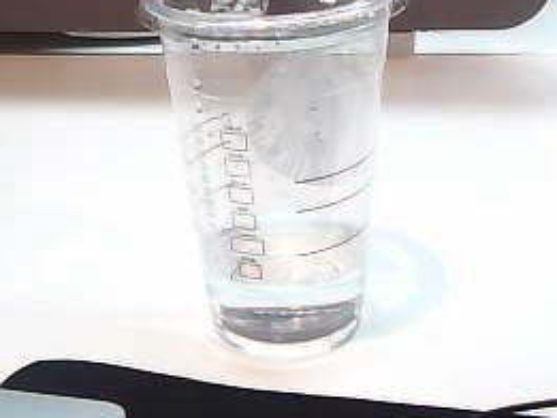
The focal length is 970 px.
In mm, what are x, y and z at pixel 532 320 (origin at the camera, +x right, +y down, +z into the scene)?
(107, 48, 417)

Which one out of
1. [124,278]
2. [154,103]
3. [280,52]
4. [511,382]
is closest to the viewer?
[280,52]

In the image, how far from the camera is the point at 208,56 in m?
0.332

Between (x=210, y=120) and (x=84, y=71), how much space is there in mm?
417

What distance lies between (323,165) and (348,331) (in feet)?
0.280

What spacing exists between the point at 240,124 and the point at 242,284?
7.2 centimetres

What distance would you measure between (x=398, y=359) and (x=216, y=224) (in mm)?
93

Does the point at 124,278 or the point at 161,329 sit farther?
the point at 124,278

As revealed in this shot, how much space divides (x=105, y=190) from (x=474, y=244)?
0.209 metres

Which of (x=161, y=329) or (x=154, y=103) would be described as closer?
(x=161, y=329)

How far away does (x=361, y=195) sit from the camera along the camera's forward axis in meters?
0.379

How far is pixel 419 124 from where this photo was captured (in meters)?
0.619

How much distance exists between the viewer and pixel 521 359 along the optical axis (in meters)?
0.394

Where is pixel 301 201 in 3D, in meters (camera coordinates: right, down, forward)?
(0.009, -0.003, 0.362)

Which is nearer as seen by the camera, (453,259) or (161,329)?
(161,329)

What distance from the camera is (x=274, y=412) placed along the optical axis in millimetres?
355

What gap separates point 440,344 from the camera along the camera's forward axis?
1.329 ft

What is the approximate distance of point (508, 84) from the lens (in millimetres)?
675

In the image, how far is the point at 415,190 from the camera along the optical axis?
535 millimetres

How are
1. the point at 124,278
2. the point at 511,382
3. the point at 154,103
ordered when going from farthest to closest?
the point at 154,103, the point at 124,278, the point at 511,382

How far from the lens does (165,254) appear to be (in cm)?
48.2

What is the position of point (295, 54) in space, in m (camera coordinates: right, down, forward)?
(0.006, -0.052, 0.329)

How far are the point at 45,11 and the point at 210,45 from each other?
473 millimetres
